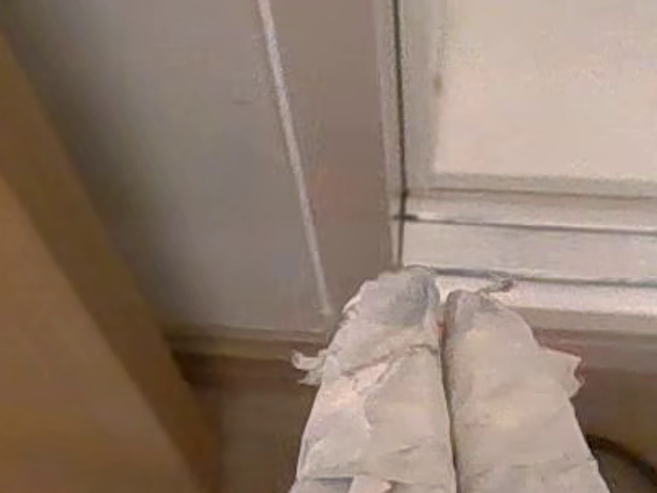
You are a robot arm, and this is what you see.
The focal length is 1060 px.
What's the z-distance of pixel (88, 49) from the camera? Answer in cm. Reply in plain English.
Pixel (88, 49) lies at roughly 48.0 centimeters from the camera.
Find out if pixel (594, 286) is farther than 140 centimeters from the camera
No.
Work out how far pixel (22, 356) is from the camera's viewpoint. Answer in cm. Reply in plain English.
In camera coordinates, pixel (22, 356) has a depth of 50.2 centimeters.
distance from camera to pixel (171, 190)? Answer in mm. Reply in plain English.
The camera sees pixel (171, 190) at a depth of 575 millimeters.
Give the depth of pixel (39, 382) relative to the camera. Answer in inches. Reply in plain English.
The distance from the camera to pixel (39, 382) is 20.8 inches.
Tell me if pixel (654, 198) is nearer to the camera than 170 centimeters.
Yes.
